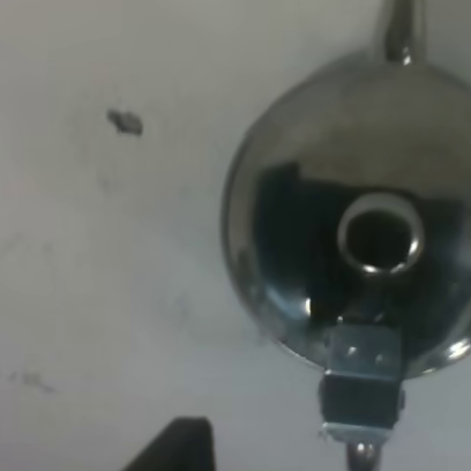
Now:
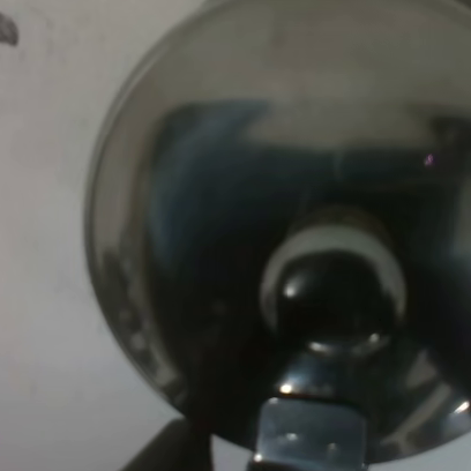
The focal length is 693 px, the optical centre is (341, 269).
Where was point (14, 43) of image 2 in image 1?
[139, 132]
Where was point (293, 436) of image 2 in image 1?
[353, 349]
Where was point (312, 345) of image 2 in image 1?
[366, 268]
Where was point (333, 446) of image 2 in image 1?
[379, 357]
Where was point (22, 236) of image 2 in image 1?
[131, 276]
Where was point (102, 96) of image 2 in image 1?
[200, 169]
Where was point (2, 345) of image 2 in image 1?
[106, 366]
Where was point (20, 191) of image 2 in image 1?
[133, 241]
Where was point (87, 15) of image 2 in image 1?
[193, 112]
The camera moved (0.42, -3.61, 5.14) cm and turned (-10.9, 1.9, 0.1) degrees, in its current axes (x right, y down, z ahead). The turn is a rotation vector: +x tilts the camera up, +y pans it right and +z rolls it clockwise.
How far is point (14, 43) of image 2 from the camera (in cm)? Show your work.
In image 1: (139, 132)
Lens distortion: small
With the camera's turn undone = (139, 132) rotated by (10.9, -1.9, -0.1) degrees = (101, -14)
Shift in x = 101 - 14 = 87 px
Pixels from centre = 101 - 341 = -240 px
Depth = (focal length × move right - pixels from centre × move ahead) / shift = (693 × 0.42 - (-240) × 5.14) / 87 = (291.06 - (-1233.6)) / 87 = 1524.66 / 87 = 17.5 cm
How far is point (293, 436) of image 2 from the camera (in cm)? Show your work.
In image 1: (353, 349)
Lens distortion: small
With the camera's turn undone = (353, 349) rotated by (10.9, -1.9, -0.1) degrees = (330, 217)
Shift in y = 217 - 436 = -219 px
Pixels from centre = 217 - 269 = -52 px
Depth = (focal length × move down - pixels from centre × move ahead) / shift = (693 × (-3.61) - (-52) × 5.14) / (-219) = (-2501.73 - (-267.28)) / (-219) = -2234.45 / (-219) = 10.2 cm
